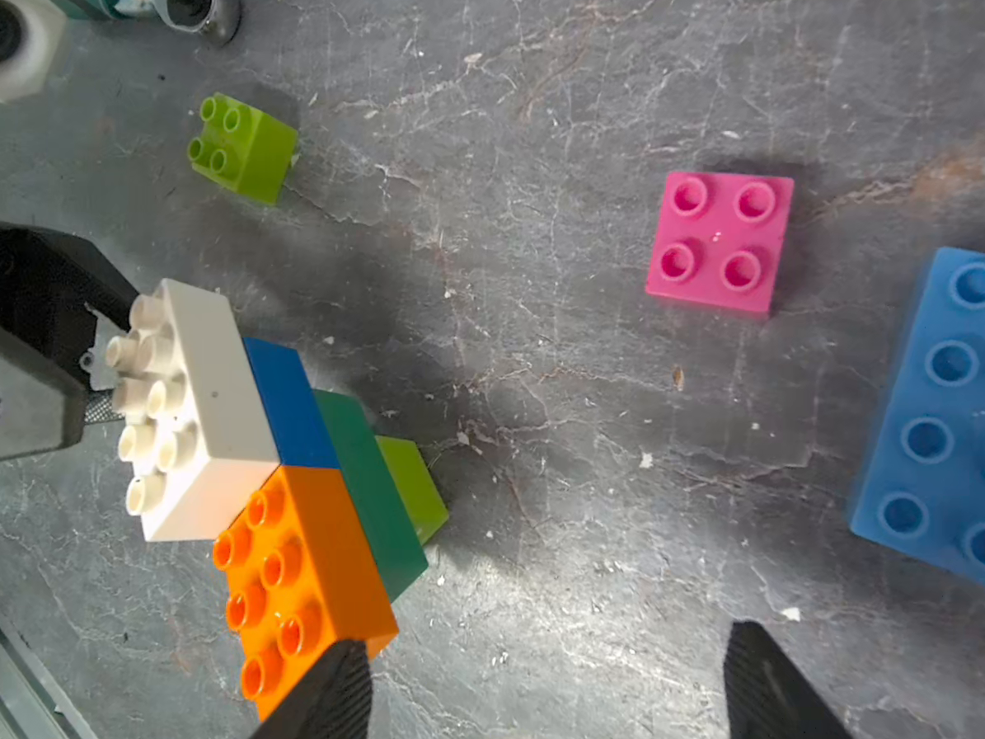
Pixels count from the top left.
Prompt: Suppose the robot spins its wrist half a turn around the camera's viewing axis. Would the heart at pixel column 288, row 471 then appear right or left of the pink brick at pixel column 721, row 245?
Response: Right.

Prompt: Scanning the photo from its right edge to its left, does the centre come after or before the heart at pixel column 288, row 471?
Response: Before.

